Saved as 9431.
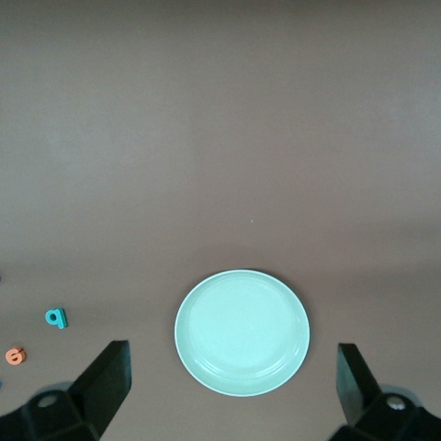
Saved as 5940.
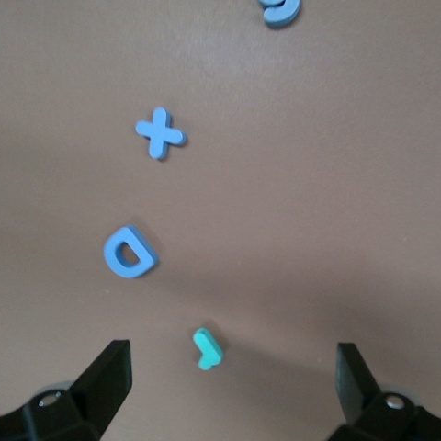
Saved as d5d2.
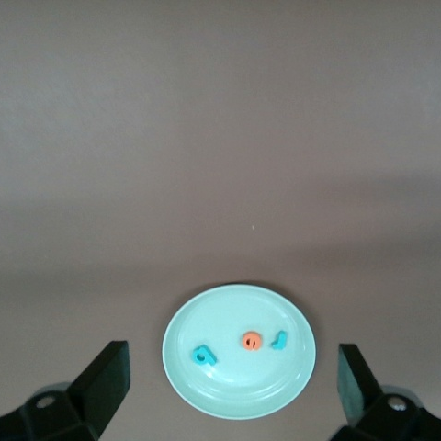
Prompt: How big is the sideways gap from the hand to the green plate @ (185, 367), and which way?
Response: Around 4in to the left.

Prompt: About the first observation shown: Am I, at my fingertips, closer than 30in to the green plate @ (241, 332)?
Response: yep

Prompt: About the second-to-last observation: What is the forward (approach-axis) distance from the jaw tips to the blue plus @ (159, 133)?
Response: 3in in the pointing direction.

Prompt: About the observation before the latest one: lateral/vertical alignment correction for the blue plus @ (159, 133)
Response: Roughly 2in to the left and 4in up.

